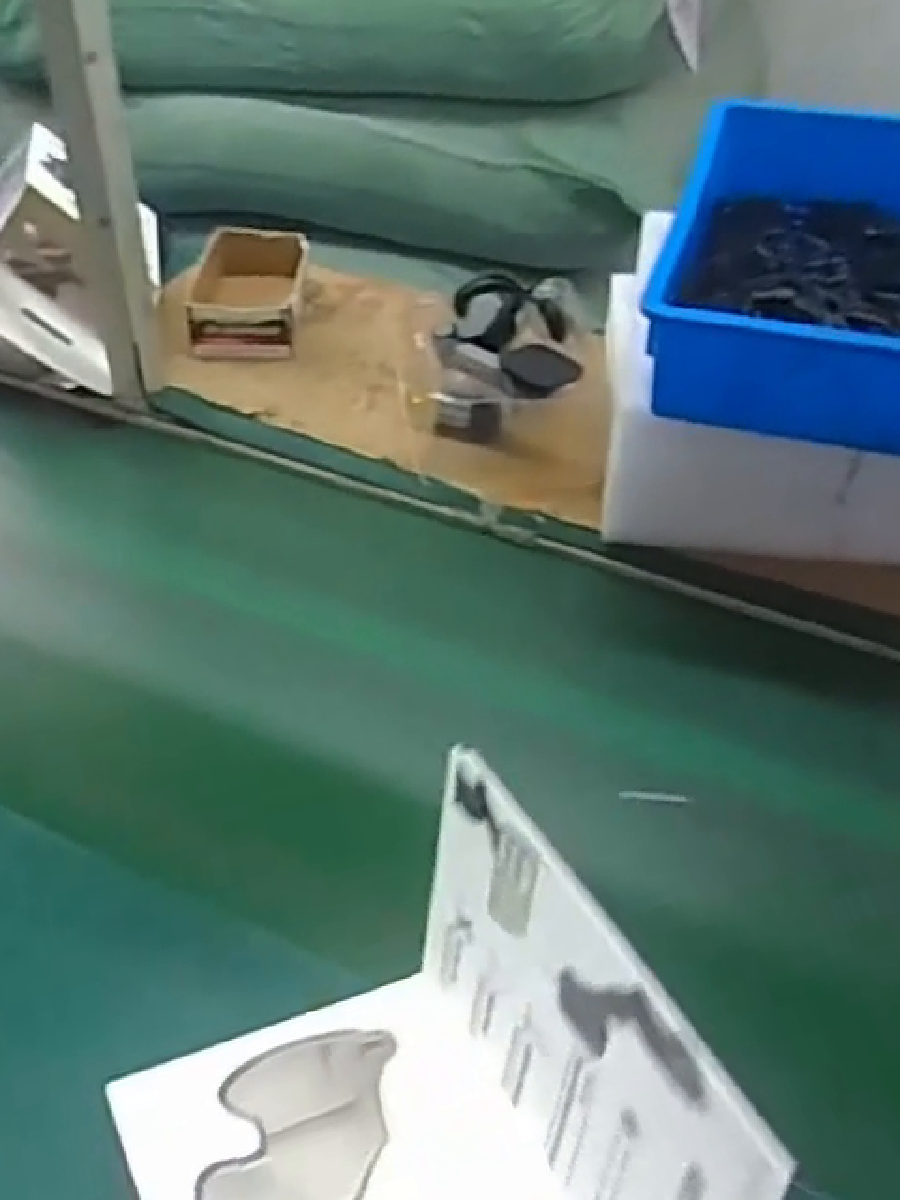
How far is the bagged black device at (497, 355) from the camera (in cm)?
98.9
